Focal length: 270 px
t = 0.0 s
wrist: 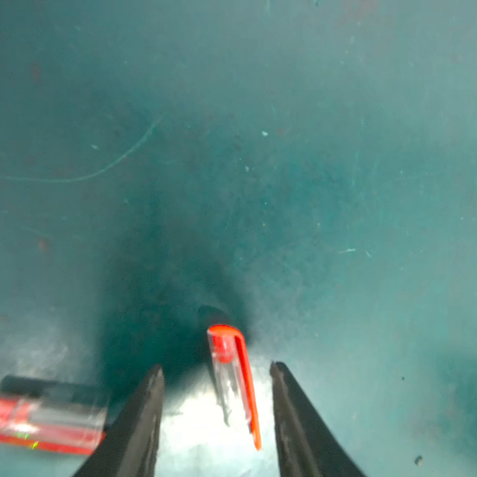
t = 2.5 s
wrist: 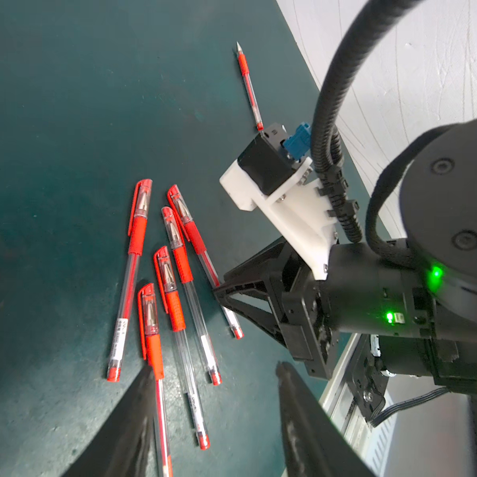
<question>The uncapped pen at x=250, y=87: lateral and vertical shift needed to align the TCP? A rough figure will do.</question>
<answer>5 cm right, 9 cm up.</answer>
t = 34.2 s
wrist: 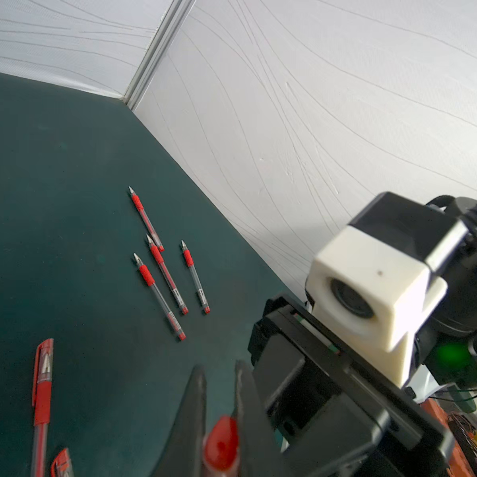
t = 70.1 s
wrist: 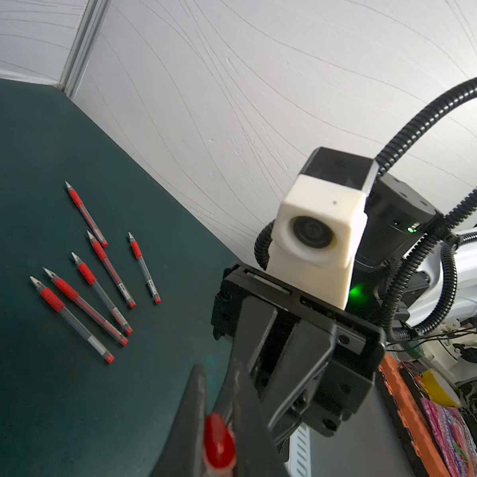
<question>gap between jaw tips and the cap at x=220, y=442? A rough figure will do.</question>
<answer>Roughly 2 cm.</answer>
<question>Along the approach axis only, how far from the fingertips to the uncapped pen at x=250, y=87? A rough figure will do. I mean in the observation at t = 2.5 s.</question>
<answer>Roughly 36 cm.</answer>
